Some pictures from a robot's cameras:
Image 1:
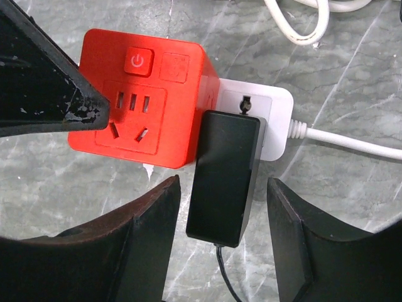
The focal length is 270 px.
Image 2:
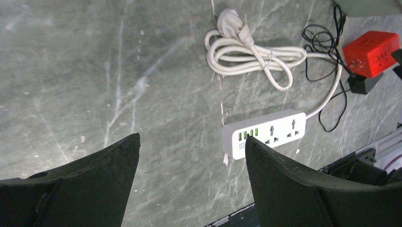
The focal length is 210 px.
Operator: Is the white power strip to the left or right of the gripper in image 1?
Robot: right
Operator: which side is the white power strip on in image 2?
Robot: right
